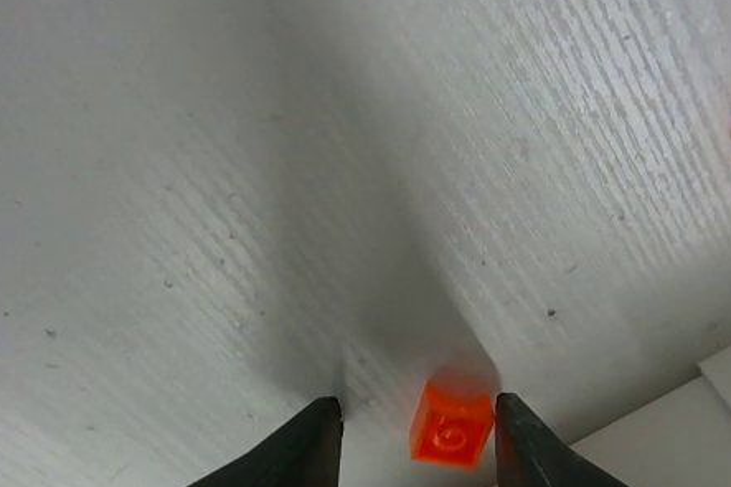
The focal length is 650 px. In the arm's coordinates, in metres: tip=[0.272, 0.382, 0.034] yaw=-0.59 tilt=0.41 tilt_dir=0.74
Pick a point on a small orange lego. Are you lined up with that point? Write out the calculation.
Small orange lego: at (454, 415)
Where the gripper would land: (417, 404)
Gap right in the image ≈ 0.008 m
Gap up in the image ≈ -0.002 m
Image right, in the arm's axes = (cos(yaw), sin(yaw)) = (cos(-0.59), sin(-0.59)) = (0.831, -0.556)
Image up, in the arm's axes = (-sin(yaw), cos(yaw)) = (0.556, 0.831)
Move = gap right × image right + gap up × image up = 0.008 × (0.831, -0.556) + (-0.002) × (0.556, 0.831) = (0.006, -0.006) m
New position = tip + move = (0.272, 0.382) + (0.006, -0.006) = (0.278, 0.376) m
Length of the move = √(0.006² + (-0.006)²) = 0.008 m
Lined up (within 0.02 m)? 0.008 < 0.02, so yes
